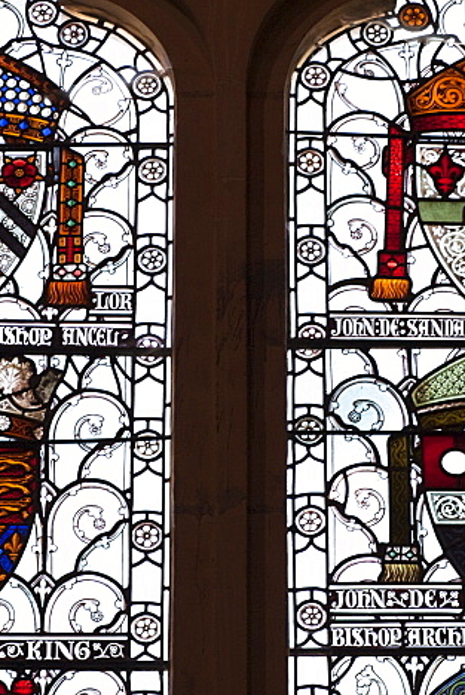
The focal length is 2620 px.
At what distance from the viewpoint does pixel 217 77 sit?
24.1 ft

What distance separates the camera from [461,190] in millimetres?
7359

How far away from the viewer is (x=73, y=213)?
23.9 ft

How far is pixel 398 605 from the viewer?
271 inches

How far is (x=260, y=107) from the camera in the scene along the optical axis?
735 cm

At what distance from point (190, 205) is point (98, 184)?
295 mm

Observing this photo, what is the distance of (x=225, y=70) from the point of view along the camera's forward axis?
289 inches

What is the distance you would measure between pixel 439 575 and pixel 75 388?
43.6 inches

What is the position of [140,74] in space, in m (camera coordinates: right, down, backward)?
(-0.26, -0.78, -7.49)

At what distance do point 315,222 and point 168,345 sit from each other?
1.80ft

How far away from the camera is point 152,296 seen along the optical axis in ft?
23.7

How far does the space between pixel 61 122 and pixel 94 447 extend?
98cm

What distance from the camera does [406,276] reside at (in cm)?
724

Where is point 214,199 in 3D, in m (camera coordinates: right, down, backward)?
(-0.05, -0.41, -7.20)

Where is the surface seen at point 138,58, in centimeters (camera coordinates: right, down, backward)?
(-27, -83, -752)

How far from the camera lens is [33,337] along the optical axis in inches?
282

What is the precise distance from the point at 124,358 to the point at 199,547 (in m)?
0.62

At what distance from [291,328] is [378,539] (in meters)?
0.63
